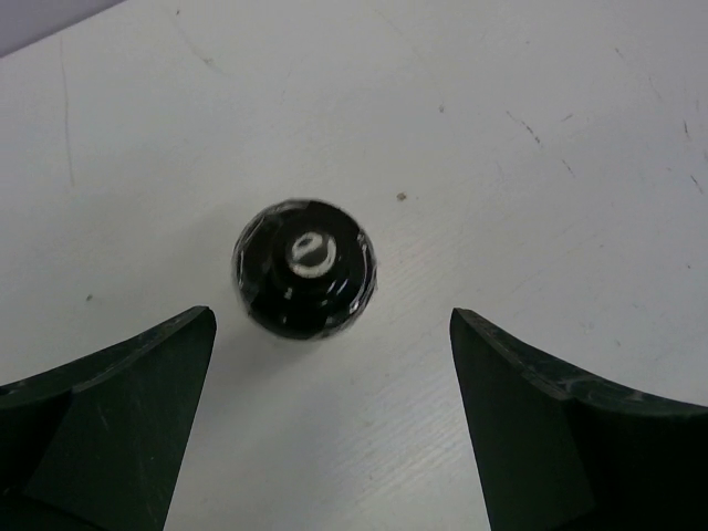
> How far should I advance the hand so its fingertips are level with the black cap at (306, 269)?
10 millimetres.
